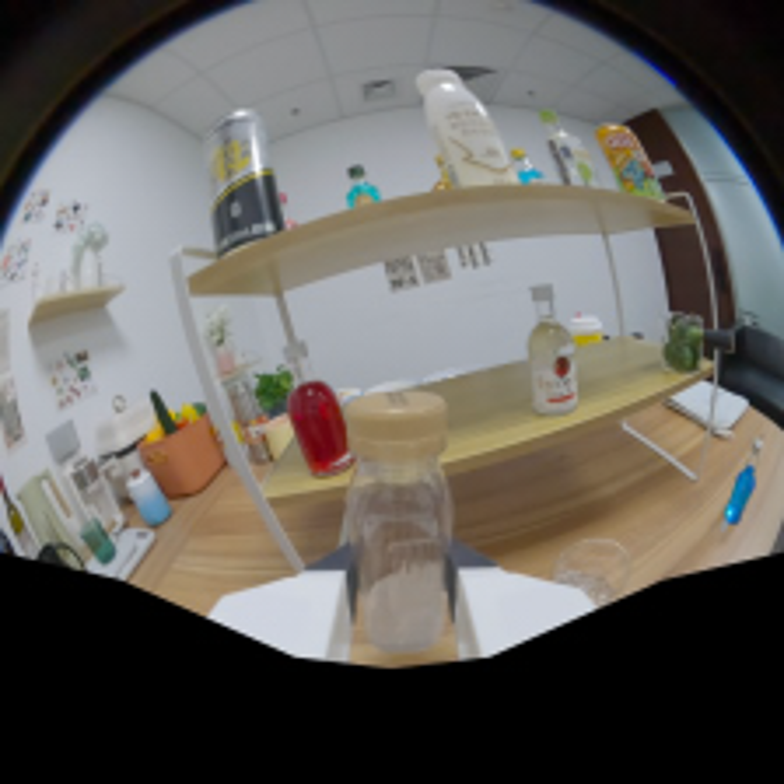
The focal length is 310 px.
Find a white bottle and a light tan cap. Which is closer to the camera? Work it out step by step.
White bottle: pixel (470, 141), depth ≈ 15.4 cm
Light tan cap: pixel (383, 425), depth ≈ 8.8 cm
Compare the depths: 8.8 < 15.4
Answer: light tan cap
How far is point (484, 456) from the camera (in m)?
0.198
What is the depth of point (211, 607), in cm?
25.8
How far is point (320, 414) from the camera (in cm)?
20.8
